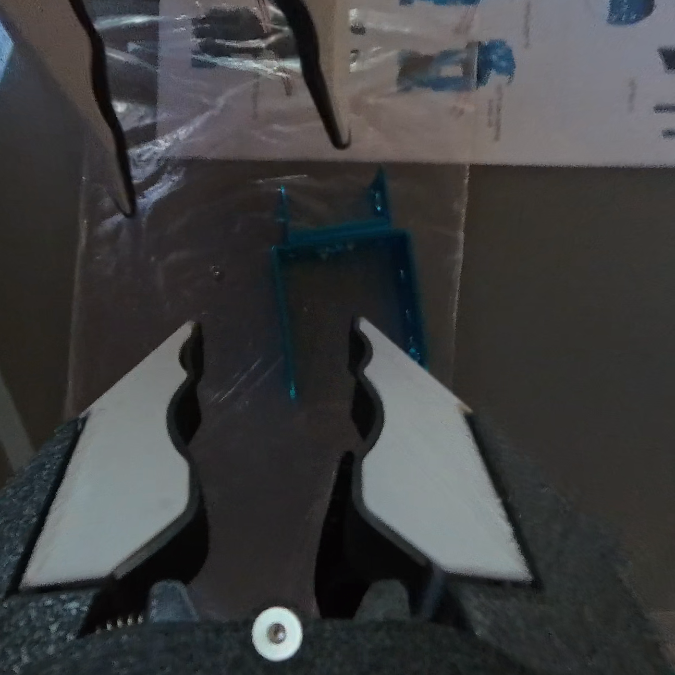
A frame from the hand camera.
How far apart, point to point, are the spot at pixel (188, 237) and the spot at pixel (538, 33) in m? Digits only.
0.184
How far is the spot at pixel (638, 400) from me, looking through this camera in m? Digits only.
0.208
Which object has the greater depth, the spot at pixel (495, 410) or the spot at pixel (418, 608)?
spot at pixel (495, 410)
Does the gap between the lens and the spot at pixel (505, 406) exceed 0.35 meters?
No
